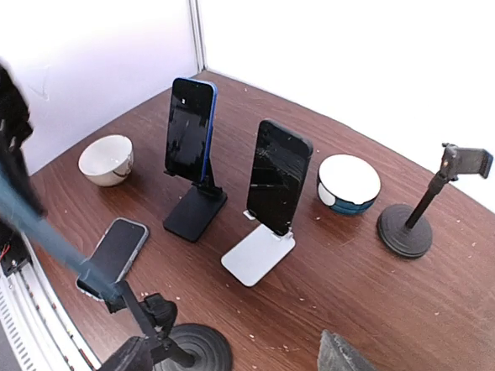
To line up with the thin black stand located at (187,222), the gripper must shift left.
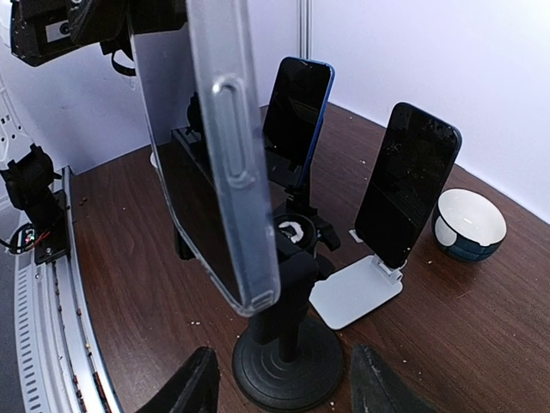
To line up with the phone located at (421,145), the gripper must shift right.
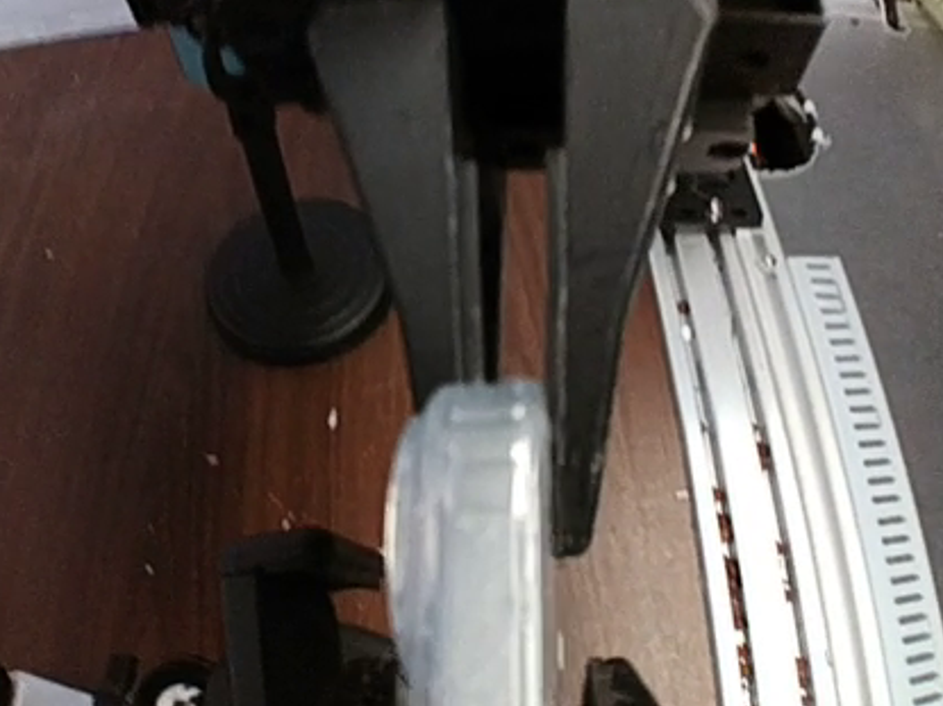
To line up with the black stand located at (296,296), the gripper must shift left.
